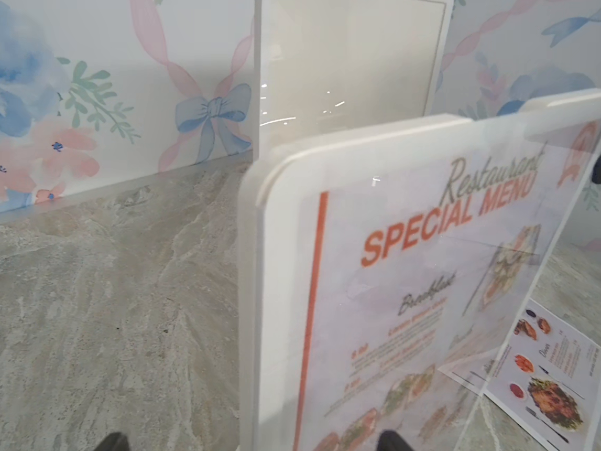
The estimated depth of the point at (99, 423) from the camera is 0.276 m.
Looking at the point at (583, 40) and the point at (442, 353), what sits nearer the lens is the point at (442, 353).
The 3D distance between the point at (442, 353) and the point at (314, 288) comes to 0.124 m.
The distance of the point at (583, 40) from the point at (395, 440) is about 0.811 m.
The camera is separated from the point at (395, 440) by 0.089 m.
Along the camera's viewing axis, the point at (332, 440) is 0.148 m out.
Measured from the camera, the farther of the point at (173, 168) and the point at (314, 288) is the point at (173, 168).
